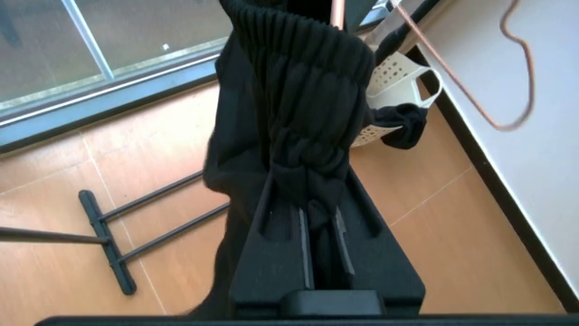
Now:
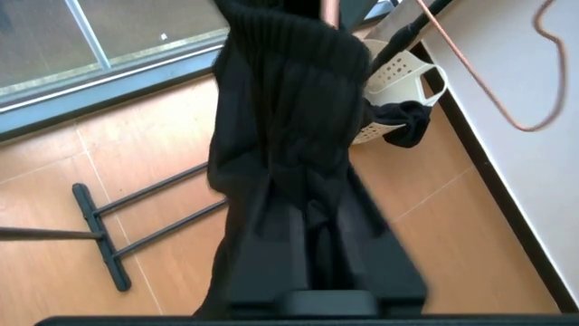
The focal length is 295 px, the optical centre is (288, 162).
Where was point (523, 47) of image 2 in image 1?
[516, 48]
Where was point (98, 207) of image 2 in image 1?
[103, 213]
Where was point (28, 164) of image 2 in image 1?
[36, 172]
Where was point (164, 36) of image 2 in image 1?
[166, 46]
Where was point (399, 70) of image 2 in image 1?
[395, 73]
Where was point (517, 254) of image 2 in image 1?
[518, 252]
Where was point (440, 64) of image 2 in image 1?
[435, 67]
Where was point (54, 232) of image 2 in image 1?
[63, 236]
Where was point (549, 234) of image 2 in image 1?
[549, 231]
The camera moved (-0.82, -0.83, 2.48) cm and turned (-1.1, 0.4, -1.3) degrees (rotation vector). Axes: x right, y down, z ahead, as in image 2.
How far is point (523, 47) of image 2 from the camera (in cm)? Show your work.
Match in image 1: (516, 48)
Lens distortion: small
With the camera's turn undone = (516, 48) rotated by (1.1, -0.4, 1.3) degrees = (517, 47)
Shift in x = 517 - 523 = -6 px, too small to triangulate
Depth by eye: about 129.2 cm
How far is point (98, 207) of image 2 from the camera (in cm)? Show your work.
Match in image 1: (103, 213)
Lens distortion: small
With the camera's turn undone = (103, 213) rotated by (1.1, -0.4, 1.3) degrees = (100, 203)
Shift in y = 203 - 207 = -4 px, too small to triangulate
Depth by eye: about 99.7 cm
